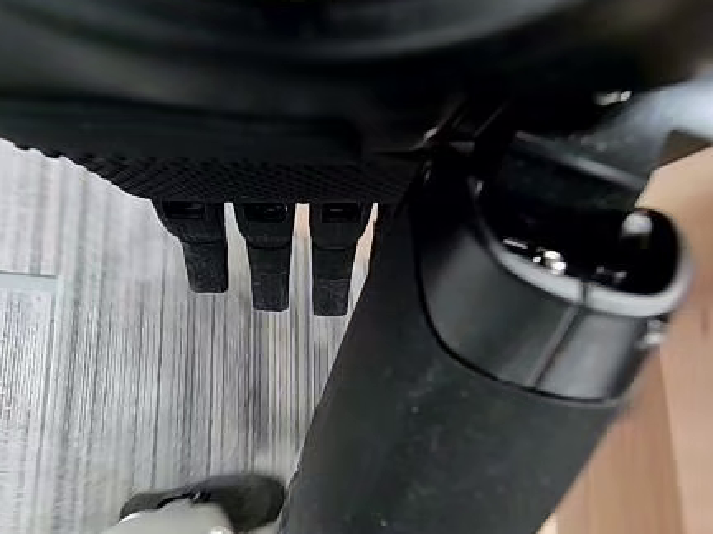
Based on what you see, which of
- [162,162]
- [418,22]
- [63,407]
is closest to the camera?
[418,22]

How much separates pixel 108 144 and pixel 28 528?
0.626 metres

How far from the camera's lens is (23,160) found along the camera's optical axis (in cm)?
59.2

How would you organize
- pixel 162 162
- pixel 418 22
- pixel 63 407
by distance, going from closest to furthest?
pixel 418 22
pixel 162 162
pixel 63 407

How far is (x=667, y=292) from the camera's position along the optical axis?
0.184 feet

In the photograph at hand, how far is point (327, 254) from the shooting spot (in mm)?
152

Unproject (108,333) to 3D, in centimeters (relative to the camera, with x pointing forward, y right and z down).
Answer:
(58.0, -30.0, 8.1)

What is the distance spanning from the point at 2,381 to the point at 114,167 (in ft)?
1.940

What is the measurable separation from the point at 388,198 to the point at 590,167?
0.039m

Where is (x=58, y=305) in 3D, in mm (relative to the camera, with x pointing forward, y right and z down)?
(567, -353, 46)

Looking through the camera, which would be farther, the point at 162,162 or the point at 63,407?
the point at 63,407

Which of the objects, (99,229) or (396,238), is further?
(99,229)

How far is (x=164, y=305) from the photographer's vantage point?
2.012 ft

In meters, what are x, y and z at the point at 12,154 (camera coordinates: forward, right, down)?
(0.590, -0.420, -0.138)

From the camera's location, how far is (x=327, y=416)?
0.076m

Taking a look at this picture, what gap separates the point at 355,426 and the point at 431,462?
11mm

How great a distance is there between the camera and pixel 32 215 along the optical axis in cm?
58.3

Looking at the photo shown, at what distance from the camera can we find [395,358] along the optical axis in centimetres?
6.3

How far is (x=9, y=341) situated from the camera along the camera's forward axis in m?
0.540

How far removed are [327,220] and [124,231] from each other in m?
0.569

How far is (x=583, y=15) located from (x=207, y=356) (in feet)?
2.050

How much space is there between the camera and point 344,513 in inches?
2.86
